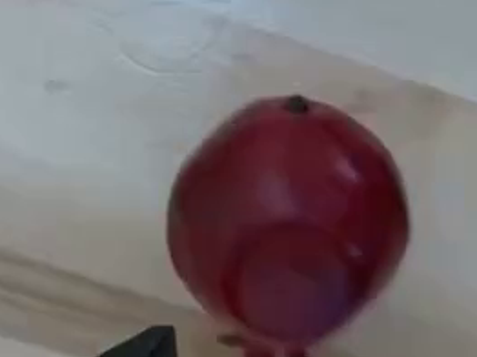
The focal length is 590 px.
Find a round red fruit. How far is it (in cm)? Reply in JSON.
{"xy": [290, 221], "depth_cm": 9.9}
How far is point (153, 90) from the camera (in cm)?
13.5
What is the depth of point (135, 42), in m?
0.134
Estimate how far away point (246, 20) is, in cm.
13.5
